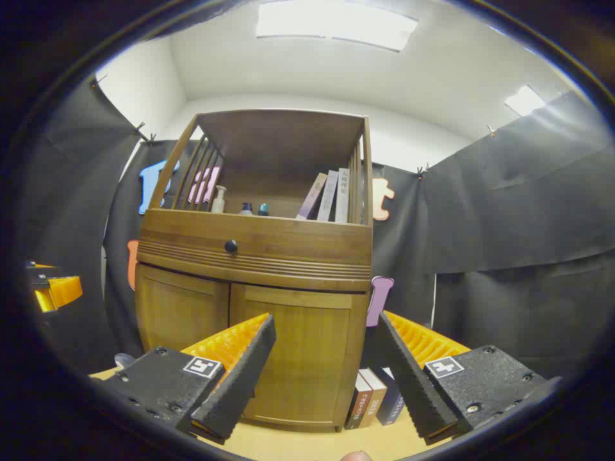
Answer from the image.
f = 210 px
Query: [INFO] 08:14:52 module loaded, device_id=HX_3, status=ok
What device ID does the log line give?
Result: The device ID is HX_3.
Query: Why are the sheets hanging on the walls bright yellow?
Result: They aren't yellow; the hanging sheets are dark grey or black.
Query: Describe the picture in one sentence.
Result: A gripper with orange-lined fingers faces a wooden cabinet holding books and small bottles, with dark sheets hung on the walls around it.
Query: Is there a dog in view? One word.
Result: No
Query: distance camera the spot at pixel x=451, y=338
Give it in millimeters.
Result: 678 millimeters.
